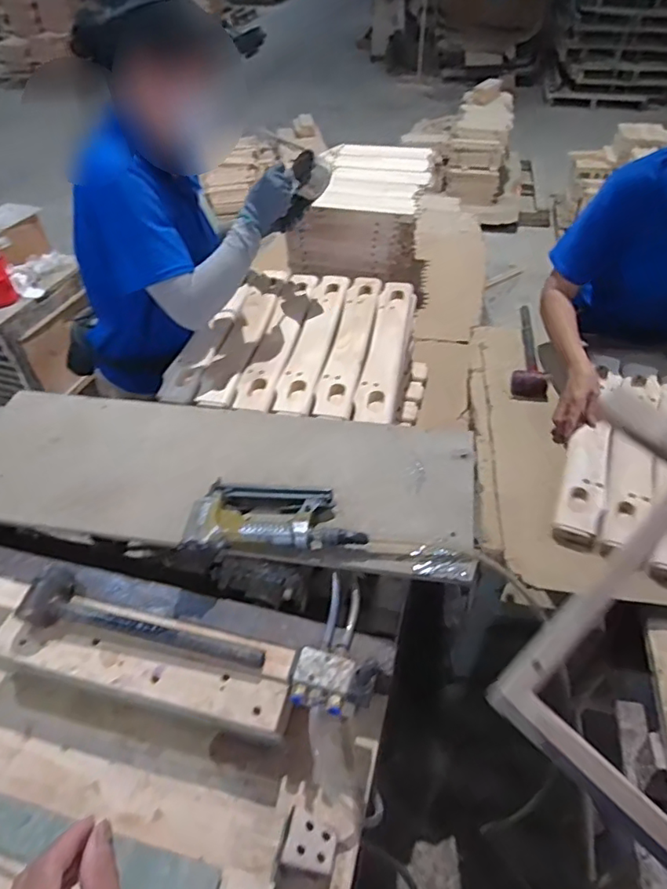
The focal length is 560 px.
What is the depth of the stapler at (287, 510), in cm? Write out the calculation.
Endpoints: (185, 528), (369, 540)
Physical size ≈ 25.9 cm
Size in pixels = √((369 - 185)² + (540 - 528)²) = 184 px
Depth = focal length · physical size / size in pixels = 560 · 25.9 / 184 = 78.8 cm
